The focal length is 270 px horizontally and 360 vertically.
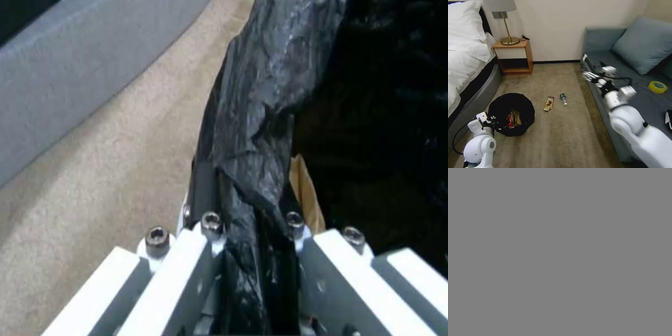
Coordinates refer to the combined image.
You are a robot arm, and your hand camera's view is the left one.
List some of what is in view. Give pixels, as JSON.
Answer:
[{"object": "black bag", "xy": [277, 68]}]

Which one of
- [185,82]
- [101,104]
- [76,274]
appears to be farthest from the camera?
[185,82]

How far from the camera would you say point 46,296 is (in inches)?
15.91

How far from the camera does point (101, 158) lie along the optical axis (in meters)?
0.528

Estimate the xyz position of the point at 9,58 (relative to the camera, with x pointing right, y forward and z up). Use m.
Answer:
(-0.317, 0.380, 0.121)

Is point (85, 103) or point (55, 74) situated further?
point (85, 103)

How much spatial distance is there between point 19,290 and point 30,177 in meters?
0.158

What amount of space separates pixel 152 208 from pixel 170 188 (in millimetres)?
46

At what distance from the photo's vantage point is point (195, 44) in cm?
72.4

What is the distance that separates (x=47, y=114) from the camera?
18.78 inches

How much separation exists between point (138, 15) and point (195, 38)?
0.203 metres

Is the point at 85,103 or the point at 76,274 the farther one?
the point at 85,103

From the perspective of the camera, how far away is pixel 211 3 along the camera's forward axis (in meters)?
0.820

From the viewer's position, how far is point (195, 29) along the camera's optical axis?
2.471 feet

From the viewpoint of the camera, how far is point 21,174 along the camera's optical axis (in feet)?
1.583

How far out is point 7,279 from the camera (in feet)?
1.330

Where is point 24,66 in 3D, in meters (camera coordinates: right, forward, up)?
(-0.312, 0.404, 0.119)

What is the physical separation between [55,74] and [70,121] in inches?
3.62
